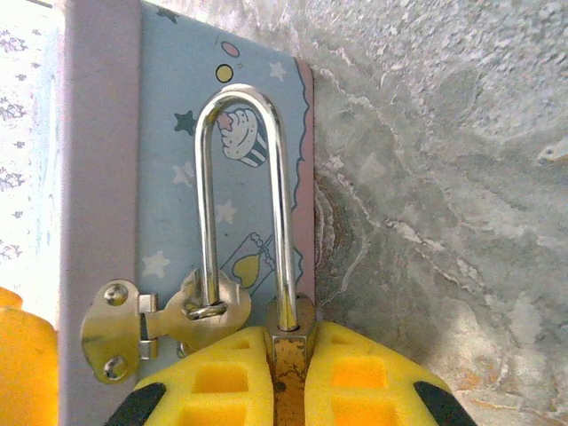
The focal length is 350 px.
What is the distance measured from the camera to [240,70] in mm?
102

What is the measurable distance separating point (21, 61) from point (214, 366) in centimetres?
72.8

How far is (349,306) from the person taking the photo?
107 millimetres

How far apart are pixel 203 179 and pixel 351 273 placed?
53 millimetres

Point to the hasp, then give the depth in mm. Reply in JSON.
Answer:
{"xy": [177, 329], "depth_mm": 82}

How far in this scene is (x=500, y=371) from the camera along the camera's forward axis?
74 mm

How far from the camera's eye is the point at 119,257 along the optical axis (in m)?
0.077

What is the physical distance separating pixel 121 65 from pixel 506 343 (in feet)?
0.343

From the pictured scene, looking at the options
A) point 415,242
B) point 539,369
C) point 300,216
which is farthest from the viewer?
point 300,216

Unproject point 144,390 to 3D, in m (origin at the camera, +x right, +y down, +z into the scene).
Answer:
(-0.025, 0.032, 0.061)

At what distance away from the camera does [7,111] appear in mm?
563

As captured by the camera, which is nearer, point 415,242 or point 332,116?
point 415,242

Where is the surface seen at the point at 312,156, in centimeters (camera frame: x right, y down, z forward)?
(0.9, -1.9, 11.8)

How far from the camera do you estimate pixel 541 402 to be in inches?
2.67

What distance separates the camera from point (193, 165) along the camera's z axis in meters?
0.089

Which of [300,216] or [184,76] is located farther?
[300,216]

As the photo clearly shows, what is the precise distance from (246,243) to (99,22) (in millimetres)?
63

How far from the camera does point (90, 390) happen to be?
0.073 m
